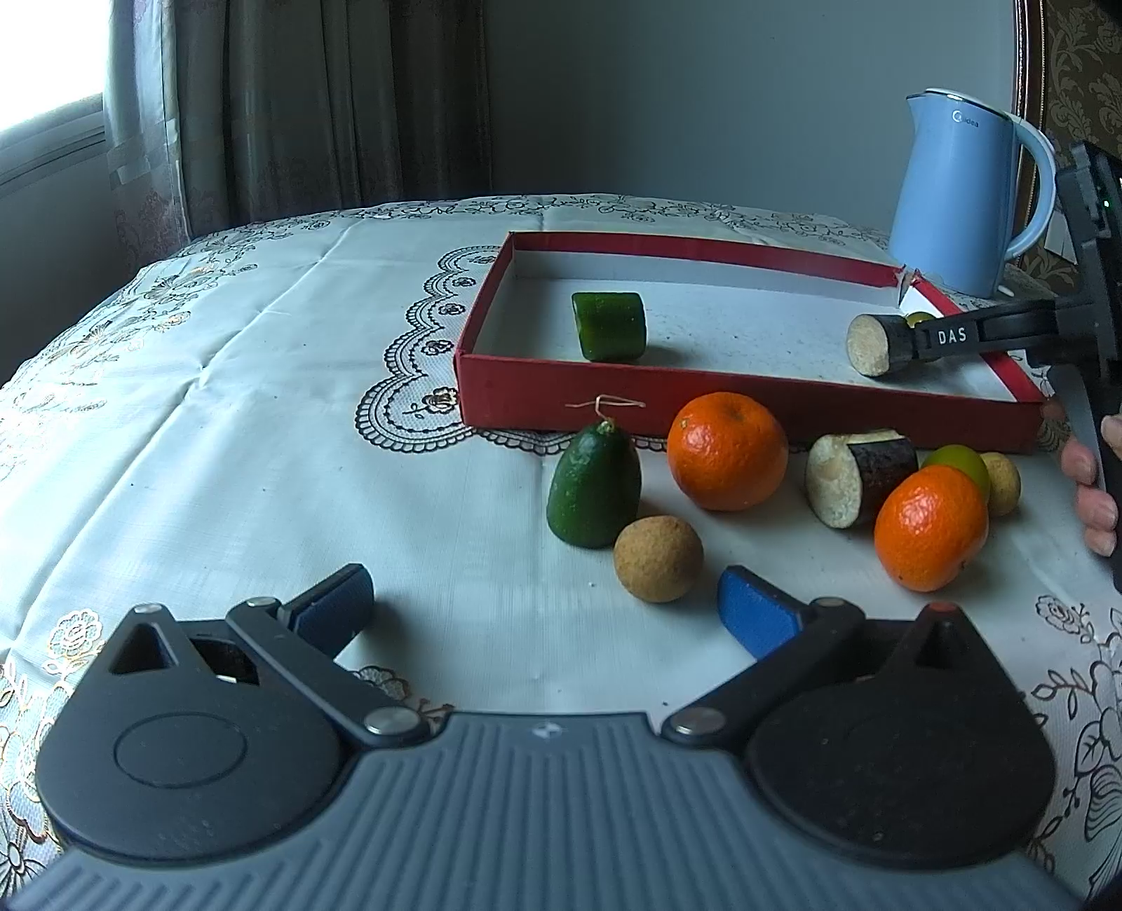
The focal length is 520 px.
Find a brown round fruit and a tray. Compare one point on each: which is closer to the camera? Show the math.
Brown round fruit: at (658, 558), depth ≈ 14.2 cm
Tray: at (655, 390), depth ≈ 19.5 cm
Compare the depths: 14.2 < 19.5
Answer: brown round fruit
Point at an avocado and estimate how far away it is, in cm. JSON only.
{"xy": [595, 488], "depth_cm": 15.8}
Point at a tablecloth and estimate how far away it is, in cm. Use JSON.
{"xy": [245, 420], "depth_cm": 22.5}
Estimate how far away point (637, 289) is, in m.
0.341
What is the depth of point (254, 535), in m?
0.169
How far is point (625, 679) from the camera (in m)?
0.131
